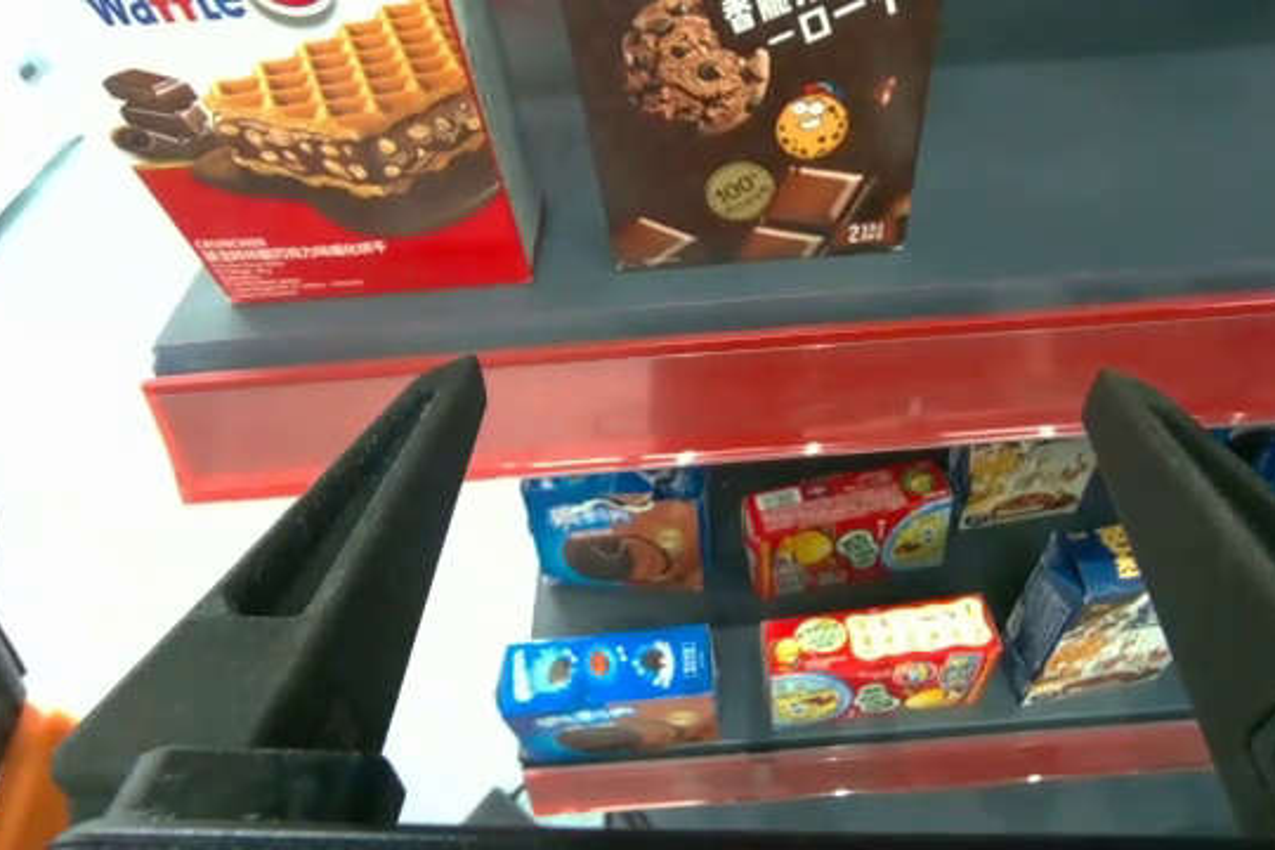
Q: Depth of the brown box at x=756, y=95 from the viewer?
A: 7.8 inches
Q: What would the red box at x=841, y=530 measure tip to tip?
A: 5.8 inches
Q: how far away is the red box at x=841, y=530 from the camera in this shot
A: 21.4 inches
